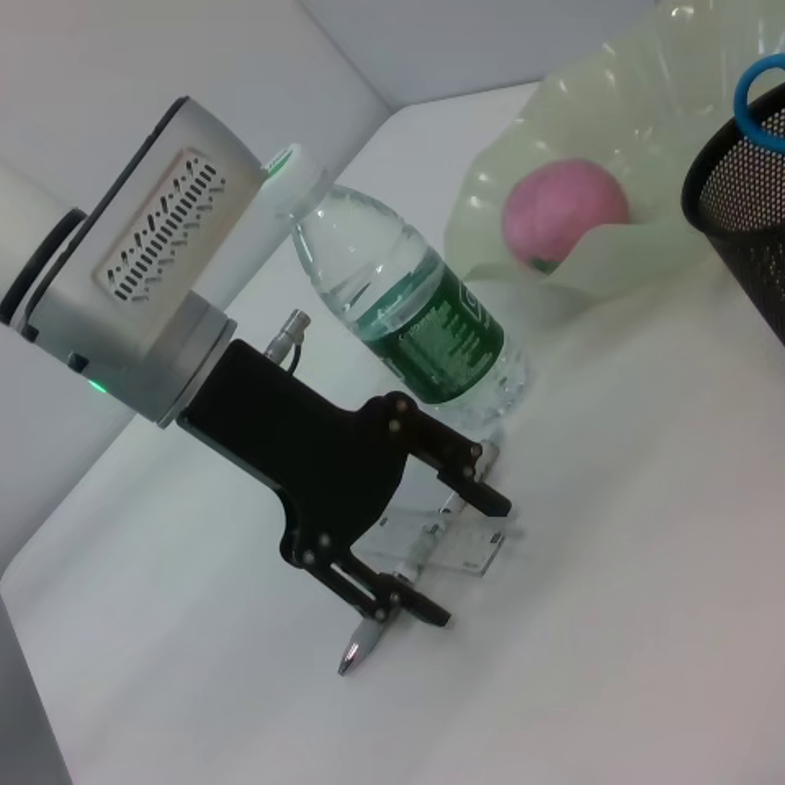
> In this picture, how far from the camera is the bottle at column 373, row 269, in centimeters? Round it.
~49 cm
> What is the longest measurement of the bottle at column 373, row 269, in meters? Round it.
~0.18 m
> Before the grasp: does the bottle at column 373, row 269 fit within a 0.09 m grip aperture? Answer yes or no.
yes
